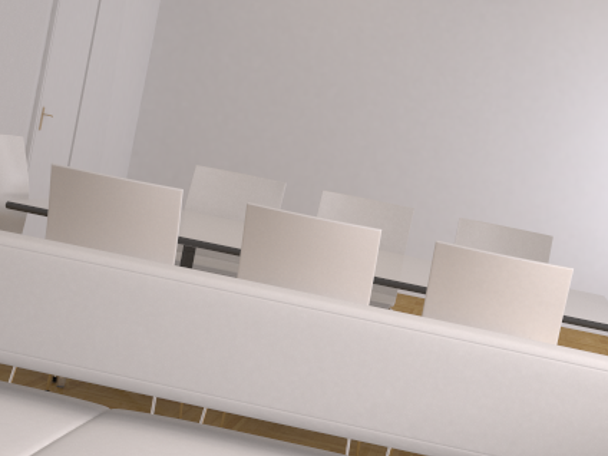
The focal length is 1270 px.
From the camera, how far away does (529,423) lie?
2612 millimetres

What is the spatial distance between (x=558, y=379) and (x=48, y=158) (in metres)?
6.87

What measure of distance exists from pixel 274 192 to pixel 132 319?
3711 millimetres

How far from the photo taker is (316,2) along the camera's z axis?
1076cm

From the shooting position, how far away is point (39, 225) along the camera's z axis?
916 cm

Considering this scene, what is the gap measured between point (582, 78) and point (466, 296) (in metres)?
6.55

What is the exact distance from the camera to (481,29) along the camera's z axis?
1056 centimetres

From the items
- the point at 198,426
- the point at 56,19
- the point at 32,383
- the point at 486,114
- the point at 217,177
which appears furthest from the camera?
the point at 486,114

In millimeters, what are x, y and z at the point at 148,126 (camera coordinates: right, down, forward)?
(-1332, -873, 11034)

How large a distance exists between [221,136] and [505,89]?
245cm

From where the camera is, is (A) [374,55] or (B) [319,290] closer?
(B) [319,290]

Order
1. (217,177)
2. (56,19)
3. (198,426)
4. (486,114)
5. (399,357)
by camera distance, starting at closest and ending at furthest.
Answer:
1. (399,357)
2. (198,426)
3. (217,177)
4. (56,19)
5. (486,114)

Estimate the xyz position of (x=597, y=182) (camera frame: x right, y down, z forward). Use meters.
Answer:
(2.45, -0.38, 10.47)

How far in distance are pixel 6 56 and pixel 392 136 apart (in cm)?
400

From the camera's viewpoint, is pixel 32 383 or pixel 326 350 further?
pixel 32 383

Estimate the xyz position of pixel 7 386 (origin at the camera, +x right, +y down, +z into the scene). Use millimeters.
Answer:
(-655, 351, 2894)

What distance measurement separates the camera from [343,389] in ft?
8.75

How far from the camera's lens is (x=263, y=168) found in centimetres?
1090

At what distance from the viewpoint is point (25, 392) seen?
2.87 meters

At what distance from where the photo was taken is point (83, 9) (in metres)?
9.11

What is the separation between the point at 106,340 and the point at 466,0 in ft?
27.2

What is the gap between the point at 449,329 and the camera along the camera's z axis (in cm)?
268
